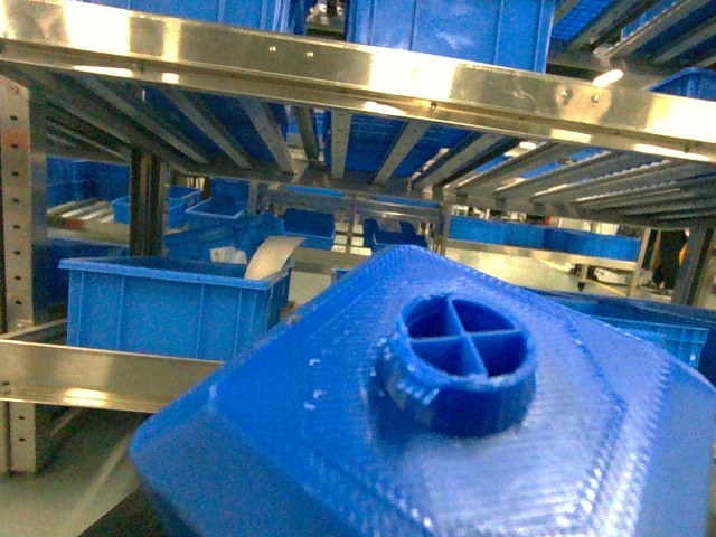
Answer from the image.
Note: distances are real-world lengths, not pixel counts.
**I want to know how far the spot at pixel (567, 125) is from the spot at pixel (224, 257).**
Close to 37.9 inches.

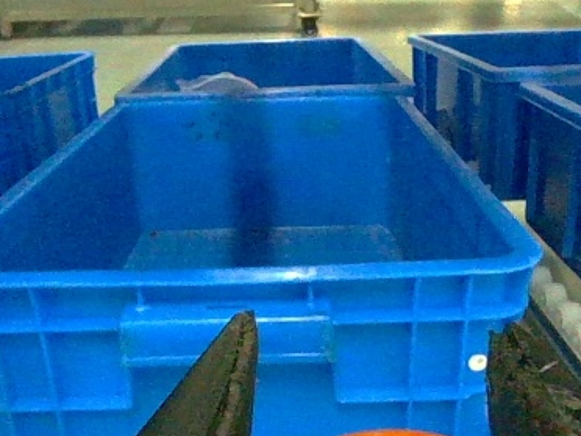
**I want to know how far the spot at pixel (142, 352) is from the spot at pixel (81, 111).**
Close to 32.9 inches.

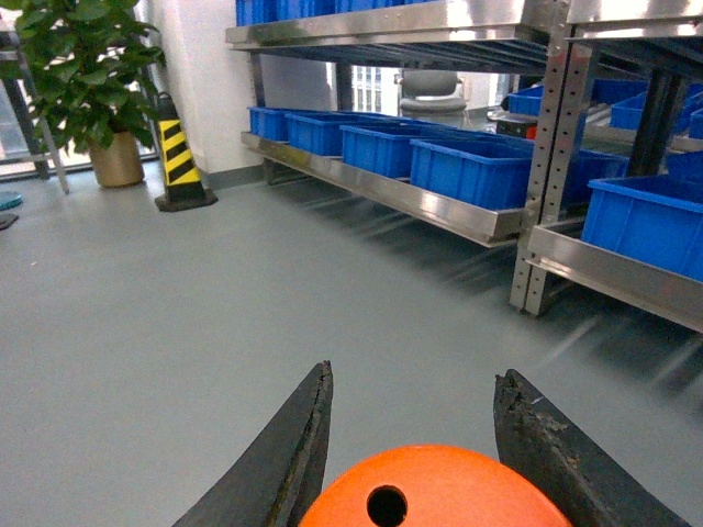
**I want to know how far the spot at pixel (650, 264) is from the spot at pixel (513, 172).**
Close to 19.0 inches.

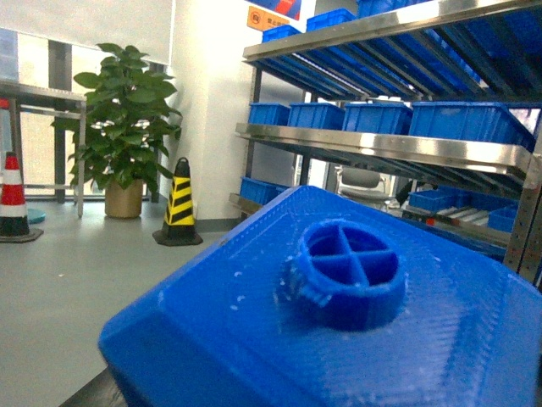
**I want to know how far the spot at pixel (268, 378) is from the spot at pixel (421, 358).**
Close to 1.2 inches.

